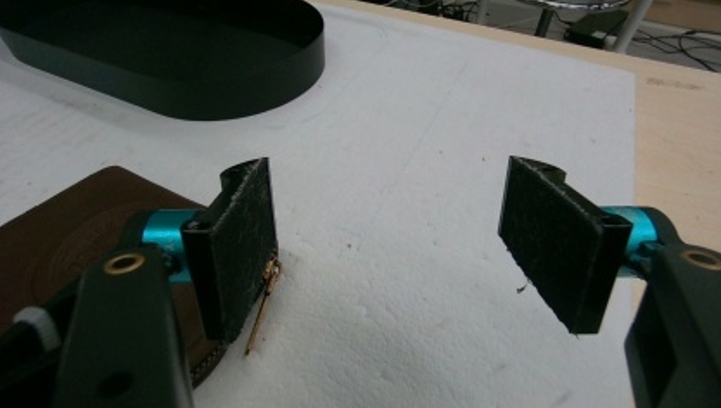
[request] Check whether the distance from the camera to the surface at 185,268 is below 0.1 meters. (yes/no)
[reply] yes
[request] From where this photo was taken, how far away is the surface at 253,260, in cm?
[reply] 9 centimeters
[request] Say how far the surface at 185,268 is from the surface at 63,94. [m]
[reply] 0.28 meters
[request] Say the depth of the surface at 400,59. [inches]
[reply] 12 inches
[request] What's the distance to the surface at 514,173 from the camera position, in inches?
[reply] 4 inches
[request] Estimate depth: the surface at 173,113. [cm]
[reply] 25 centimeters
